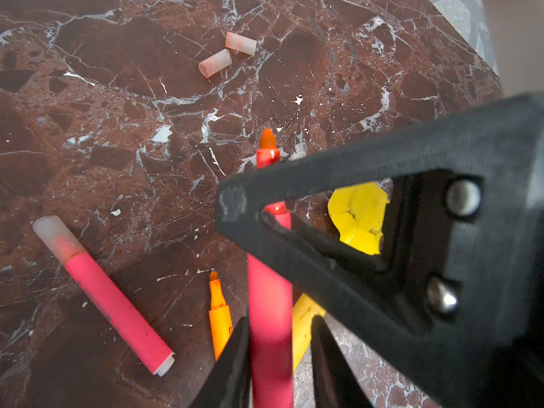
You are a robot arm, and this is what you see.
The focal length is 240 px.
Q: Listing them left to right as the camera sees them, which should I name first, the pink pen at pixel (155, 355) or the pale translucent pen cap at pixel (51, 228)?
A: The pale translucent pen cap
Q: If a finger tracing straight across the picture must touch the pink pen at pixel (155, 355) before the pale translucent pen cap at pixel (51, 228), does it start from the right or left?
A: Right
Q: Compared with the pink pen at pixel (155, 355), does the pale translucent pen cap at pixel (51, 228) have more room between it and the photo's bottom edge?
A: Yes
